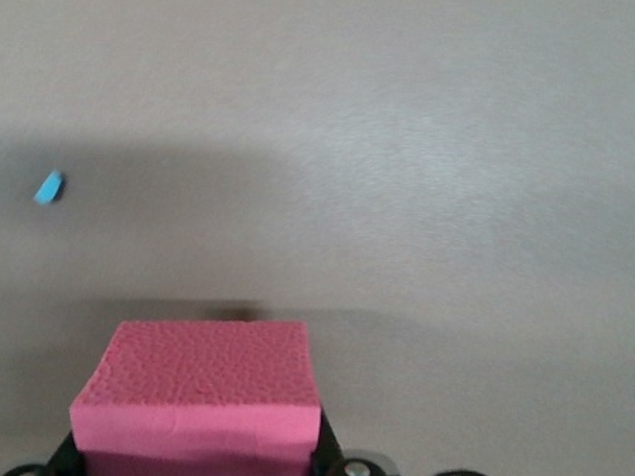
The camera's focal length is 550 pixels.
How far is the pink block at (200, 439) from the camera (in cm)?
12.6
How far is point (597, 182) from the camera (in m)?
0.207
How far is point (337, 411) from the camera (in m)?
0.217
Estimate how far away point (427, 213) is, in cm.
20.9
